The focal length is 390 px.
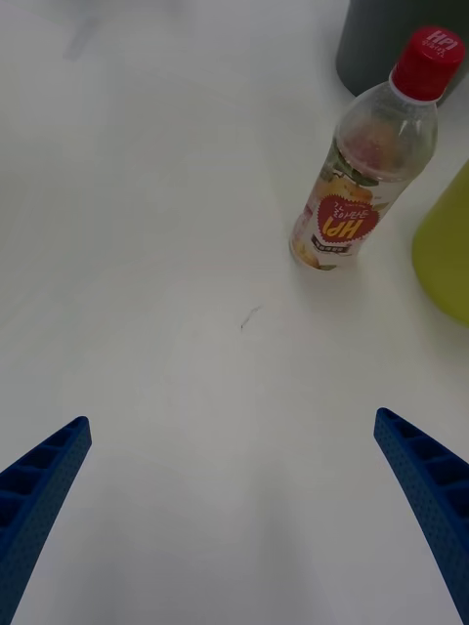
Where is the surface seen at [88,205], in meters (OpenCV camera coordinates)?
(-0.138, -0.107, 0.371)

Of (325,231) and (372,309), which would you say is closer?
(325,231)

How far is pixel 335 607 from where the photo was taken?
285 mm

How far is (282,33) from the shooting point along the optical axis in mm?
521

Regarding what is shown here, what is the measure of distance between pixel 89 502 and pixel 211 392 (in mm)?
123

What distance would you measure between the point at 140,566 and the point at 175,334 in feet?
0.582

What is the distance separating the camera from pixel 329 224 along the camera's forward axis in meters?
0.311

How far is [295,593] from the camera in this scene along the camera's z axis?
283mm

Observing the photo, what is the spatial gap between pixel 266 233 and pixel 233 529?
0.272 metres

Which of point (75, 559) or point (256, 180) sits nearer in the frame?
point (75, 559)

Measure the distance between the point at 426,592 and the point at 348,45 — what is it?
1.917ft

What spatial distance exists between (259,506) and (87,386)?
16.7cm

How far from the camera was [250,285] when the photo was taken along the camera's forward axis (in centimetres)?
37.1

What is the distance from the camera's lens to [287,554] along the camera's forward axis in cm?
29.2

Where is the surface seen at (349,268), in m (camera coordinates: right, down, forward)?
(0.124, -0.049, 0.400)

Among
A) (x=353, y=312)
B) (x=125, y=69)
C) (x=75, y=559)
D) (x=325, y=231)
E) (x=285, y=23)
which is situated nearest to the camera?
(x=75, y=559)

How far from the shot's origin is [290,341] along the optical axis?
14.08 inches

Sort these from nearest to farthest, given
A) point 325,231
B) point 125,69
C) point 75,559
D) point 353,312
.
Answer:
1. point 75,559
2. point 325,231
3. point 353,312
4. point 125,69

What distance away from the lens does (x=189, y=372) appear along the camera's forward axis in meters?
0.329

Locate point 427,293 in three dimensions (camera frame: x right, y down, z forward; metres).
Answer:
(0.206, -0.023, 0.400)

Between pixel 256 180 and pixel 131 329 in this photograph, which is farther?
pixel 256 180

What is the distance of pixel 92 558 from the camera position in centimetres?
26.7

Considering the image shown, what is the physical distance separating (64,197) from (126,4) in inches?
12.07
